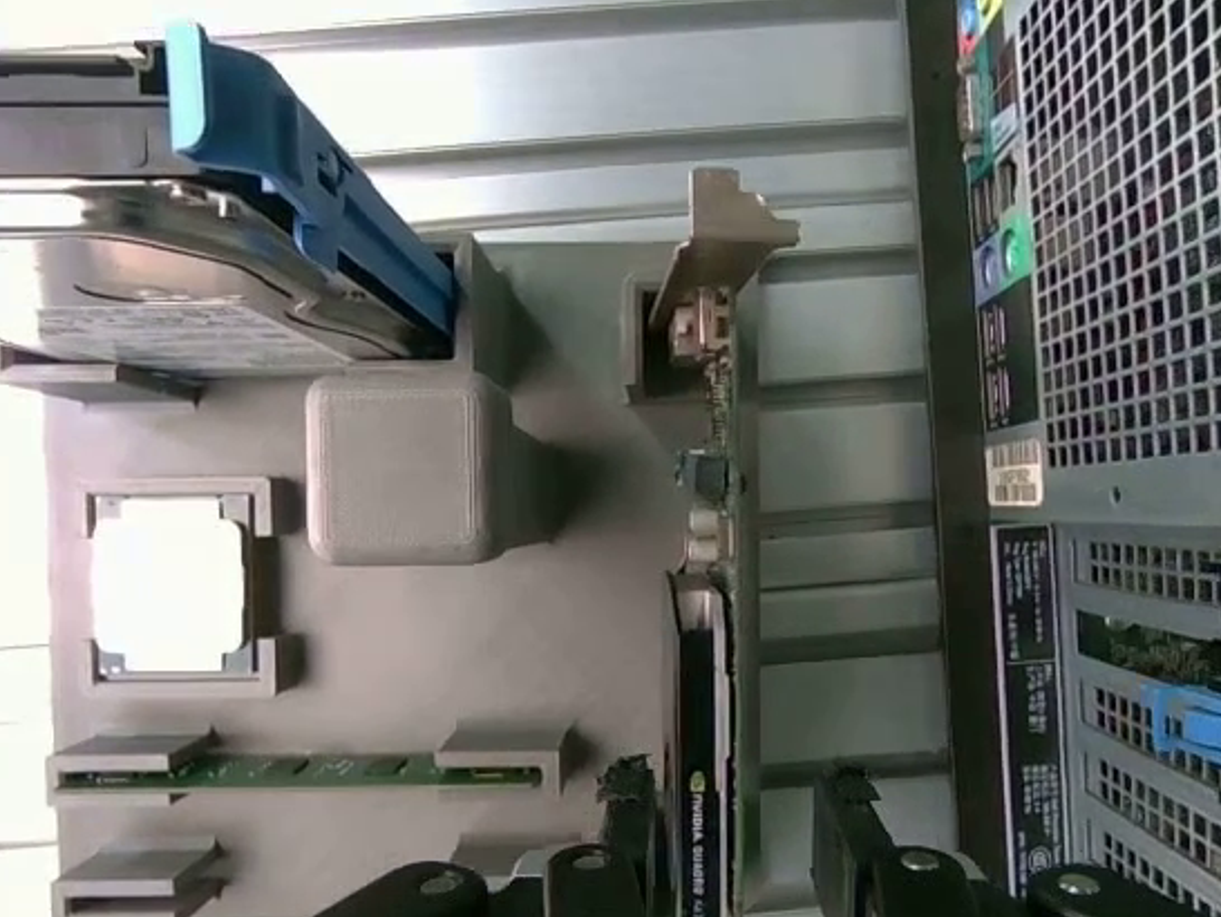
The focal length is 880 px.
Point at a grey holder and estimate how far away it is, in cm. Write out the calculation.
Location: (423, 470)
Edge pixels: (432, 365), (432, 564)
Size in pixels = 564 - 365 = 199 px
Actual size ~ 3.0 cm
Depth = focal length * actual size / size in pixels = 880 * 3.0 / 199 = 13.3 cm
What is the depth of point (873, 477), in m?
0.277
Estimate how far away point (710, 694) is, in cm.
19.7
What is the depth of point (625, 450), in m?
0.270
